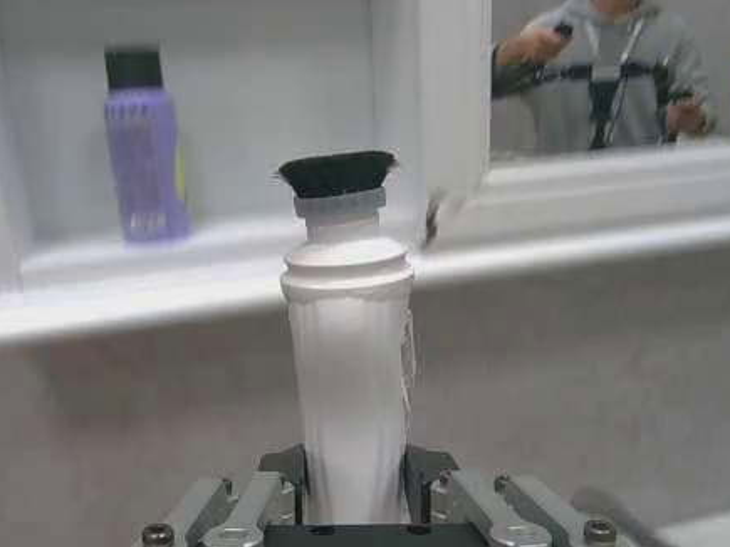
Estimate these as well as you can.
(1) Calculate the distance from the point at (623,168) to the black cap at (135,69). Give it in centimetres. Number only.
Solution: 31.9
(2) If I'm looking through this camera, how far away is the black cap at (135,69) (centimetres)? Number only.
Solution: 38.3
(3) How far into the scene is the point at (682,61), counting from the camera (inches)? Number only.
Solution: 20.9
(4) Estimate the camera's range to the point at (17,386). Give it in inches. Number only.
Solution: 17.8
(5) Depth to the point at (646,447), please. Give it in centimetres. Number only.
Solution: 65.0
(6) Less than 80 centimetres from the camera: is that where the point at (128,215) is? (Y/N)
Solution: Y
